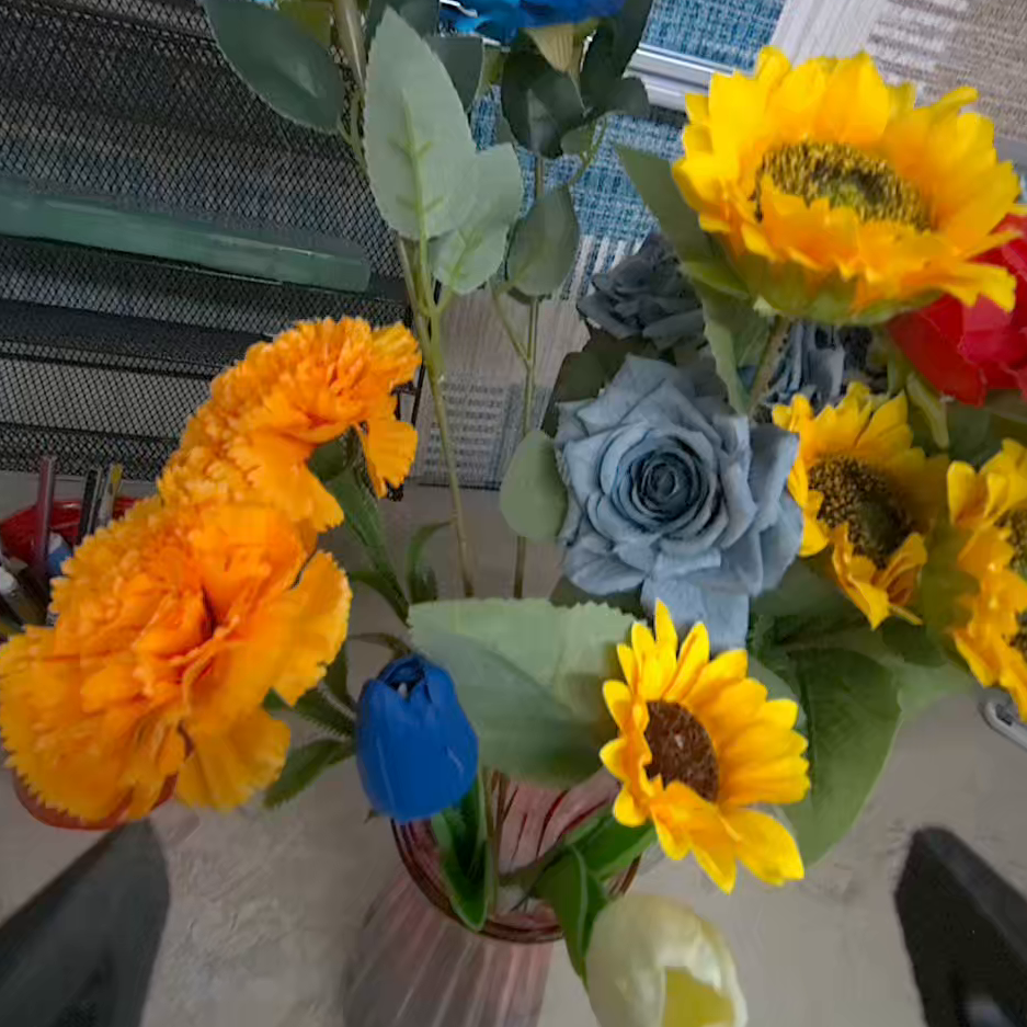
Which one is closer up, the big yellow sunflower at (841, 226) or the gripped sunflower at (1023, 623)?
The big yellow sunflower
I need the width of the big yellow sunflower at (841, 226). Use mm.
Approximately 85 millimetres
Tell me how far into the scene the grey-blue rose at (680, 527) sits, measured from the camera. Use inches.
Approximately 9.5 inches
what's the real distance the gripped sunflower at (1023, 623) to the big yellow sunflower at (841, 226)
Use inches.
Approximately 5.7 inches
